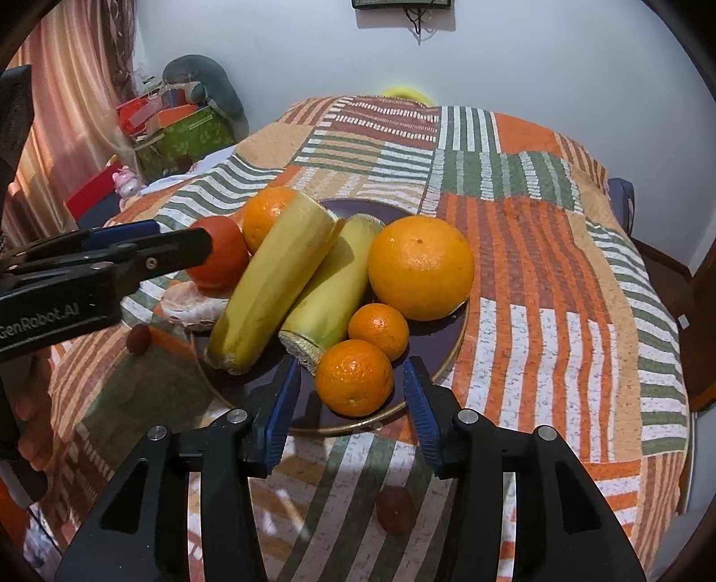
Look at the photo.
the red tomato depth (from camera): 156 mm.
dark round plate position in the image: (447, 340)
